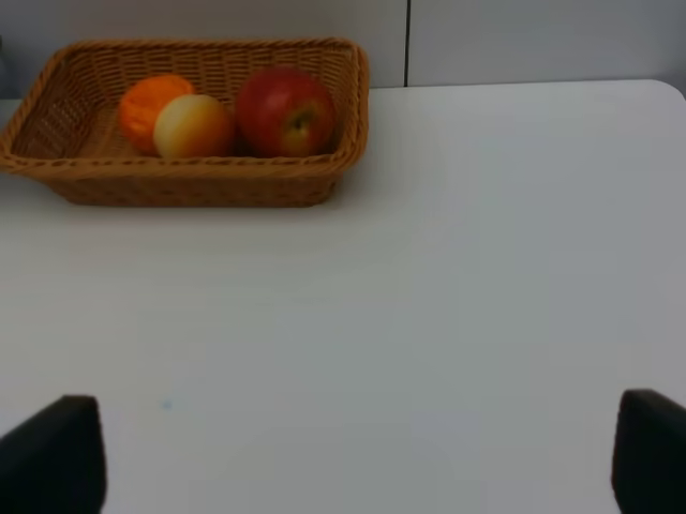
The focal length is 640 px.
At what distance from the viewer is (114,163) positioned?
49.1 centimetres

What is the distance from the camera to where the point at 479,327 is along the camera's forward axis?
1.511ft

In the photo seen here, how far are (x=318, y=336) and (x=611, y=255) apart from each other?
236 millimetres

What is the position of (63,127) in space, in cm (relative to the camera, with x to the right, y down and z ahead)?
(-25.1, -11.9, 58.5)

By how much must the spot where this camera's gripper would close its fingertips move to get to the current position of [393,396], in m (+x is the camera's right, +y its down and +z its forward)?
(0.029, 0.058, 0.305)

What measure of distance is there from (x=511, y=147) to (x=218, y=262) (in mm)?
290

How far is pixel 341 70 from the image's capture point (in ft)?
1.994

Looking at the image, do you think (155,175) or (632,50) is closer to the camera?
(155,175)

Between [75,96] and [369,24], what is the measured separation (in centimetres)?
28.5

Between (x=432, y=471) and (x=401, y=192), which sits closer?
(x=432, y=471)

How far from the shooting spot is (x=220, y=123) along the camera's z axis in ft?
1.732

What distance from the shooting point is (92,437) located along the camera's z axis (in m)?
0.115

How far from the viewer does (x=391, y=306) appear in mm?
476

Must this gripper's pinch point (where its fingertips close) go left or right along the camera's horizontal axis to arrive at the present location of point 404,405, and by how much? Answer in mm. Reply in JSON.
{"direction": "right", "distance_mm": 35}

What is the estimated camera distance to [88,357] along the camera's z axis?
0.453 meters

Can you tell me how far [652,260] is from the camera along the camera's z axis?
499mm

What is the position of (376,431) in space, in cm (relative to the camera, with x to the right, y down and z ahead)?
(2.1, 10.7, 40.8)

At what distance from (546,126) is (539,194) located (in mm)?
98

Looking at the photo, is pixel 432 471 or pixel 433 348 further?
pixel 433 348

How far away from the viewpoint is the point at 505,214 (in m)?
0.539

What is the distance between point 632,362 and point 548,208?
0.509ft

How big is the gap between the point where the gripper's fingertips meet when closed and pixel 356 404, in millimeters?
308

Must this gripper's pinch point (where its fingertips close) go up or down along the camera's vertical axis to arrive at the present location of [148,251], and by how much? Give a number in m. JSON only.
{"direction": "up", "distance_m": 0.039}

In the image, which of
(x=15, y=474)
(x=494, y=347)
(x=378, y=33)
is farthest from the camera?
(x=378, y=33)

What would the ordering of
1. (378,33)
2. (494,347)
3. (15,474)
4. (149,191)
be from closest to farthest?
(15,474) → (494,347) → (149,191) → (378,33)

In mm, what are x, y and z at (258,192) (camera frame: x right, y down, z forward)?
(-69, -57, 529)

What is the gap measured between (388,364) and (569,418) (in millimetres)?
119
